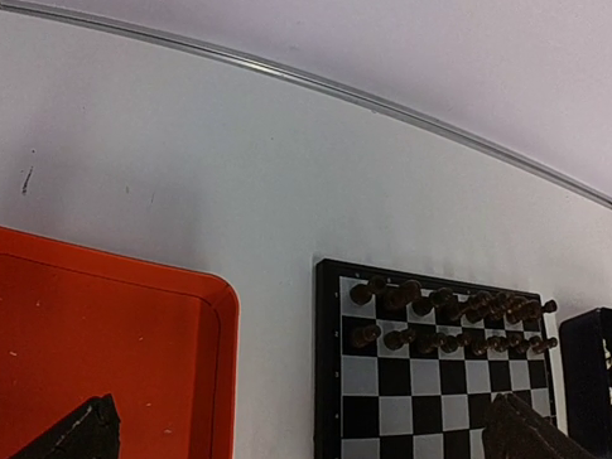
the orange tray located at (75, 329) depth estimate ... 0.256 m
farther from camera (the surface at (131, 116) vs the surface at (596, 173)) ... the surface at (596, 173)
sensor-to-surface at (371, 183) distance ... 0.424 m
